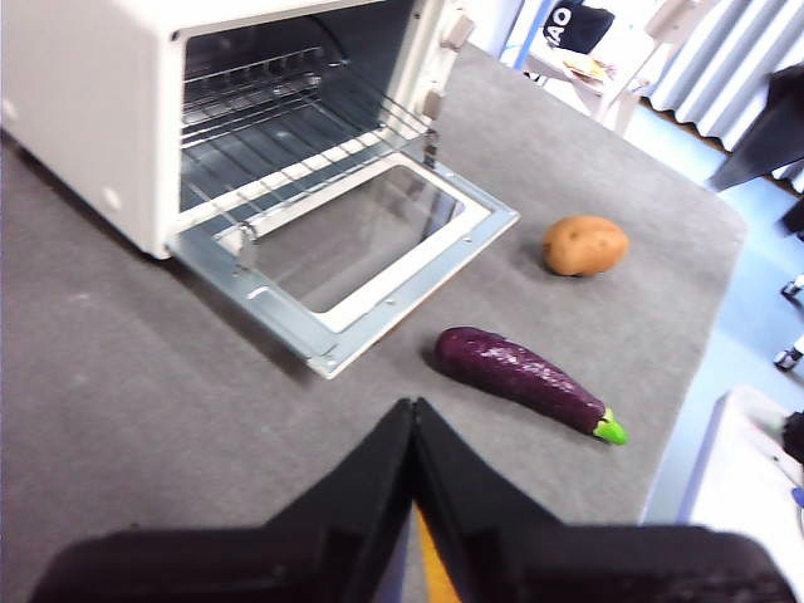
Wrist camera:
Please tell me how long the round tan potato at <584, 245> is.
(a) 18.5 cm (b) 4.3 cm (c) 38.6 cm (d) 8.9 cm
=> (d)
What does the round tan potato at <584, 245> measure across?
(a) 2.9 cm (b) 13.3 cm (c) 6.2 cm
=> (c)
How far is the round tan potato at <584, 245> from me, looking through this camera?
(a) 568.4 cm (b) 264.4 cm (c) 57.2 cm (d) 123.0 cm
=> (c)
